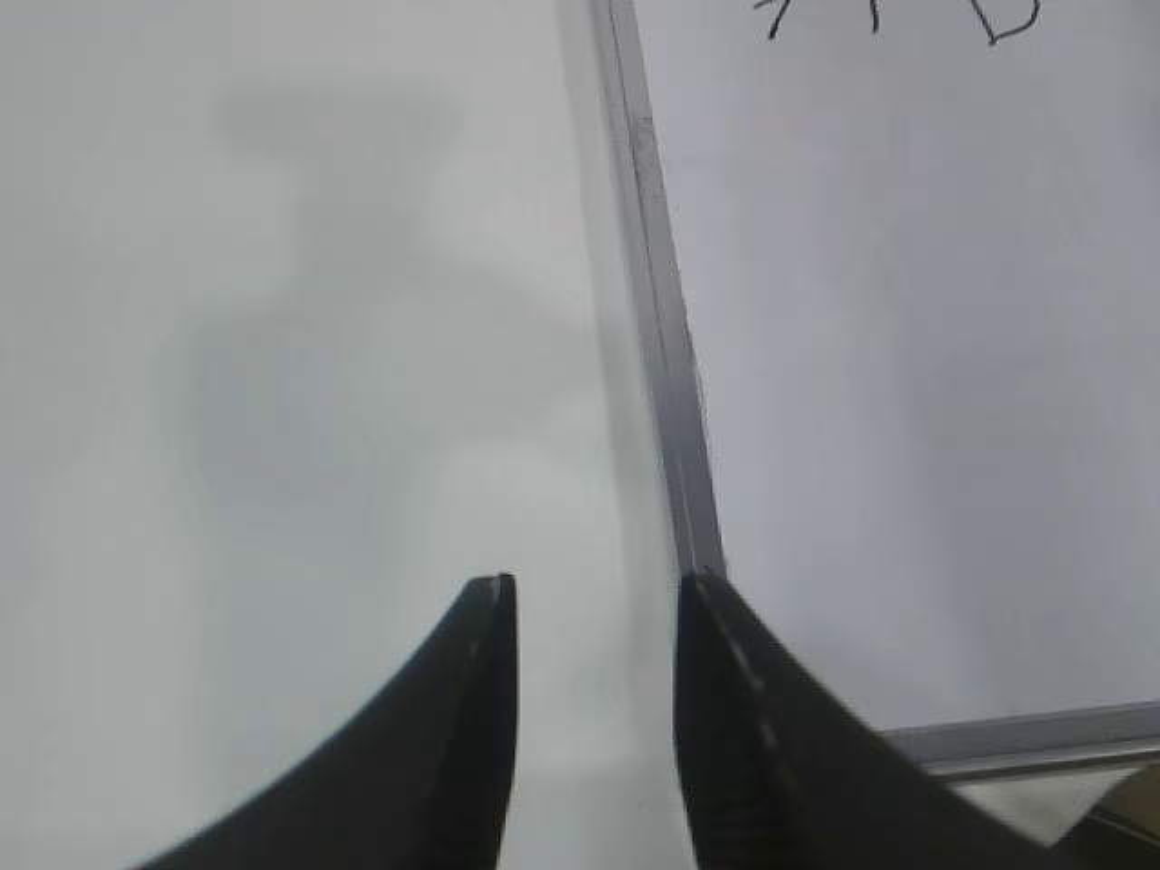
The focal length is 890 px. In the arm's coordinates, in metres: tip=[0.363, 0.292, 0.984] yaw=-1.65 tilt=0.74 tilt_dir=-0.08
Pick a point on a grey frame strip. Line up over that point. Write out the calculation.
Grey frame strip: at (1110, 734)
Spot straight below the gripper: (589, 714)
Offset right in the image ≈ 0.197 m
Offset up in the image ≈ -0.004 m
Image right, in the arm's axes = (cos(yaw), sin(yaw)) = (cos(-1.65), sin(-1.65)) = (-0.079, -0.997)
Image up, in the arm's axes = (-sin(yaw), cos(yaw)) = (0.997, -0.079)
Move = offset right × image right + offset up × image up = 0.197 × (-0.079, -0.997) + (-0.004) × (0.997, -0.079) = (-0.020, -0.196) m
Target = tip + move = (0.363, 0.292) + (-0.020, -0.196) = (0.343, 0.096) m
Length of the move = √((-0.020)² + (-0.196)²) = 0.197 m
Already lined up (within 0.02 m)? 0.197 ≥ 0.02, so no
